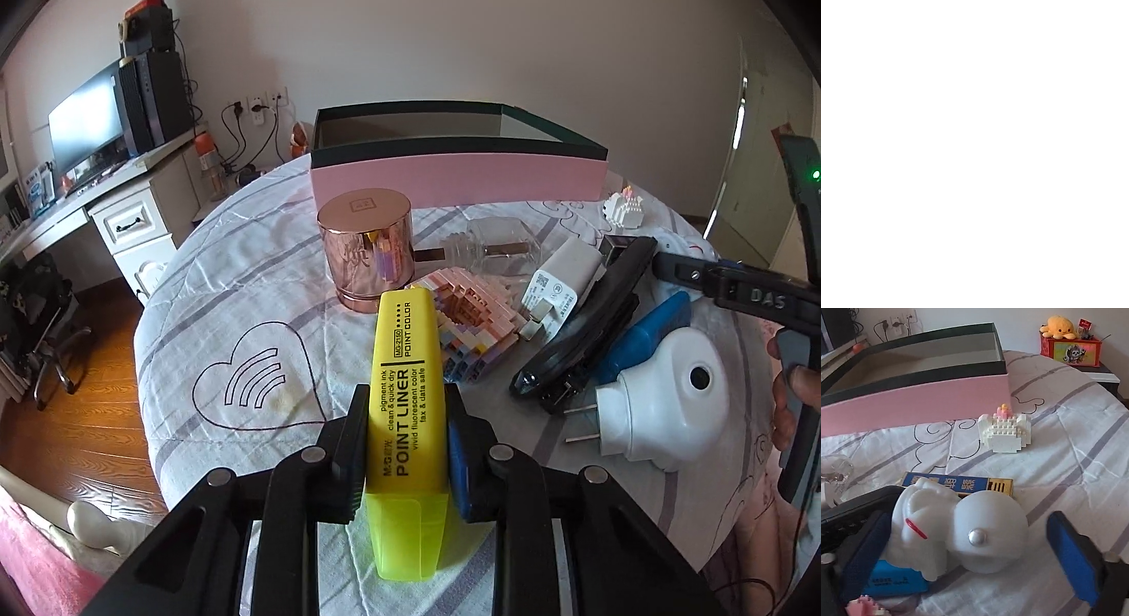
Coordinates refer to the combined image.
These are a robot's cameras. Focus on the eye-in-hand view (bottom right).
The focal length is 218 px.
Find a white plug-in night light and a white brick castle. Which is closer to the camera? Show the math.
White plug-in night light: pixel (964, 538), depth ~ 9.6 cm
White brick castle: pixel (1004, 429), depth ~ 16.8 cm
Depths: 9.6 < 16.8
Answer: white plug-in night light
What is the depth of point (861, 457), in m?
0.21
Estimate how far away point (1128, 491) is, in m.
0.13
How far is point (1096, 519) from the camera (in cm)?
11.9
